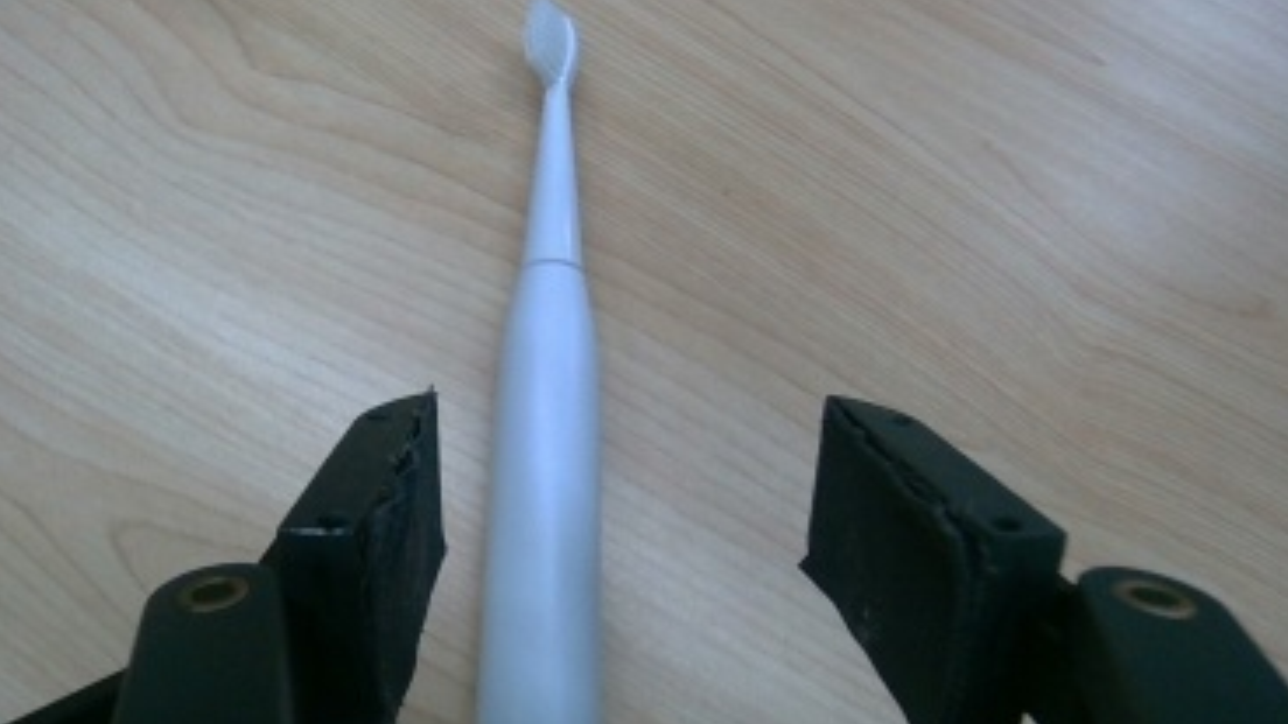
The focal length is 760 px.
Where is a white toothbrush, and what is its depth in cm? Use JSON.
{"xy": [540, 638], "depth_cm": 15.6}
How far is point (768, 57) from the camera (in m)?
0.235
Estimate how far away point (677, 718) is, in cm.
17.0
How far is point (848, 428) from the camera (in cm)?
9.2
